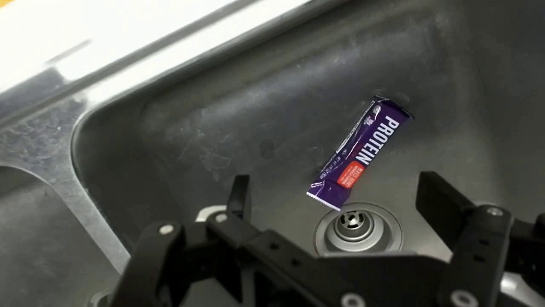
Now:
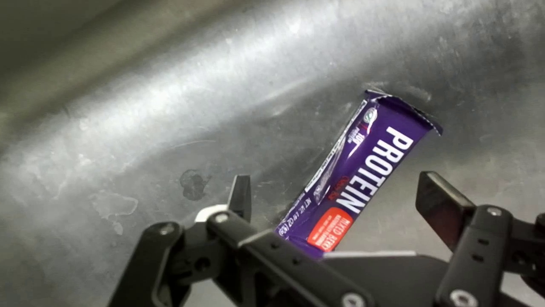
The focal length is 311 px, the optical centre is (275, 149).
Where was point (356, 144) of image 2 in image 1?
[368, 125]
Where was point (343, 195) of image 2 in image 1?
[359, 154]
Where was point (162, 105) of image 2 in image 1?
[254, 101]
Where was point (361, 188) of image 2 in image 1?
[370, 150]
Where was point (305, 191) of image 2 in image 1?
[336, 152]
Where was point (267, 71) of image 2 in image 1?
[318, 83]
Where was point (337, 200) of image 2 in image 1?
[356, 157]
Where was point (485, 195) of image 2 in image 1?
[437, 154]
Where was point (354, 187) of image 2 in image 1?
[366, 149]
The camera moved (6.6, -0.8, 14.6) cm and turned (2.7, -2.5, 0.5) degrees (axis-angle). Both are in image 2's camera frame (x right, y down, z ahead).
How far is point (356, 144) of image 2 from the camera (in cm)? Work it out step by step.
In image 1: (368, 125)
Lens distortion: small
With the camera's turn undone = (368, 125) rotated by (-2.7, 2.5, -0.5) degrees = (383, 139)
Disparity in x = 383 − 356 = 27 px
Pixels from centre = 383 − 275 = 108 px
Depth = (focal length × move right − pixels from centre × move ahead) / disparity = (311 × 6.6 − 108 × 14.6) / 27 = (2052.6 − 1576.8) / 27 = 475.8 / 27 = 17.6 cm
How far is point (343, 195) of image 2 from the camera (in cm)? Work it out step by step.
In image 1: (359, 154)
Lens distortion: small
With the camera's turn undone = (359, 154) rotated by (-2.7, 2.5, -0.5) degrees = (374, 168)
Disparity in x = 374 − 343 = 31 px
Pixels from centre = 374 − 275 = 99 px
Depth = (focal length × move right − pixels from centre × move ahead) / disparity = (311 × 6.6 − 99 × 14.6) / 31 = (2052.6 − 1445.4) / 31 = 607.2 / 31 = 19.6 cm
